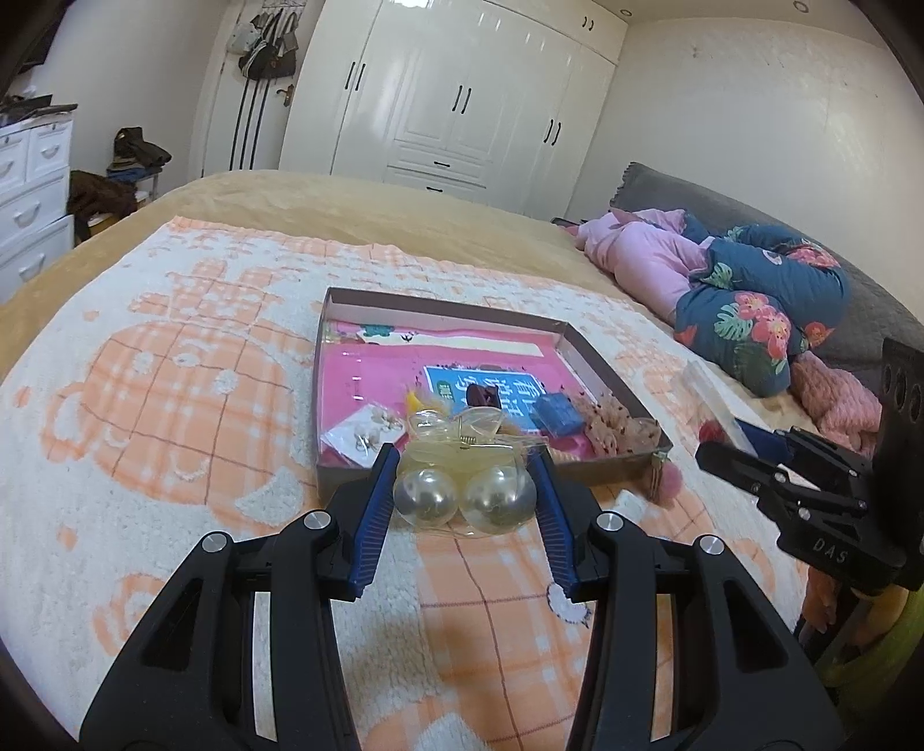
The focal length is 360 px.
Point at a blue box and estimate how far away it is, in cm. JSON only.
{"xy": [558, 416], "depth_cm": 29.5}
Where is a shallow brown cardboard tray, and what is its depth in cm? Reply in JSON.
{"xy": [341, 324], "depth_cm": 35.6}
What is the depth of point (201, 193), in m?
0.684
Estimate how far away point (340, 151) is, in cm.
208.1
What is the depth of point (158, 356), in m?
0.222
